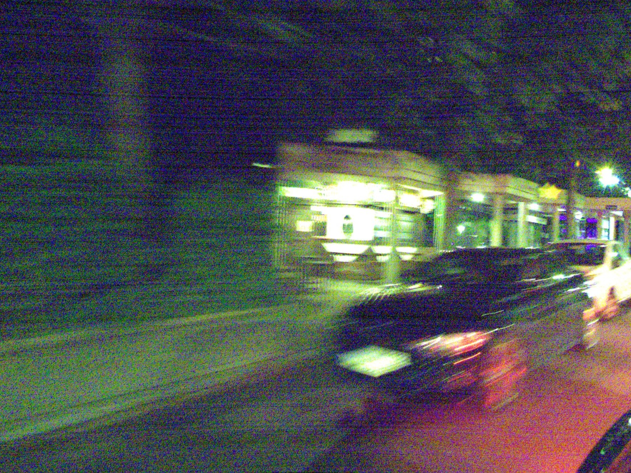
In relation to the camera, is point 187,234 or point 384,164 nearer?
point 187,234

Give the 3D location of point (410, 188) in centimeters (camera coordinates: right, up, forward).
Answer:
(318, 155, 1309)

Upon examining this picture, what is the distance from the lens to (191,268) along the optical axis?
6052mm

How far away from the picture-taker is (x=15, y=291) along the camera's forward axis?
16.2 ft

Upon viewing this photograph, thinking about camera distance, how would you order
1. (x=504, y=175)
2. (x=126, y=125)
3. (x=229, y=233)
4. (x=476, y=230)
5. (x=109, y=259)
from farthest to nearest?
(x=476, y=230) → (x=504, y=175) → (x=229, y=233) → (x=126, y=125) → (x=109, y=259)

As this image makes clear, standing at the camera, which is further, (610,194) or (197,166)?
(610,194)

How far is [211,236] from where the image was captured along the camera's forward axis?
6.33 metres

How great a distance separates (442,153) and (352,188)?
3360mm

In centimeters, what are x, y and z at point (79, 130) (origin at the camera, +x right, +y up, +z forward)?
(-314, 137, 516)

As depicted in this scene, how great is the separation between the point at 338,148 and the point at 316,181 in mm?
2854

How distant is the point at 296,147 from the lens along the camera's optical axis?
361 inches

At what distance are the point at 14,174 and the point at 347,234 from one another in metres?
8.73

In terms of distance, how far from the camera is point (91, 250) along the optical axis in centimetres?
524

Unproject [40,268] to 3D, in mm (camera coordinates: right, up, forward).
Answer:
(-3417, -383, 4819)

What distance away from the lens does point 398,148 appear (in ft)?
31.0

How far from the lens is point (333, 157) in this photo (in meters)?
9.37

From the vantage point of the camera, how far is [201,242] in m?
6.29

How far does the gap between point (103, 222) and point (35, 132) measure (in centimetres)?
133

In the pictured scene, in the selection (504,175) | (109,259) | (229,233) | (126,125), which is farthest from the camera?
(504,175)

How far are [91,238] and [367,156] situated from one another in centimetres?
625

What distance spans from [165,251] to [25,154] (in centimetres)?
230

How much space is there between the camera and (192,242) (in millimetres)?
6149

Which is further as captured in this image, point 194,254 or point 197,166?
point 197,166
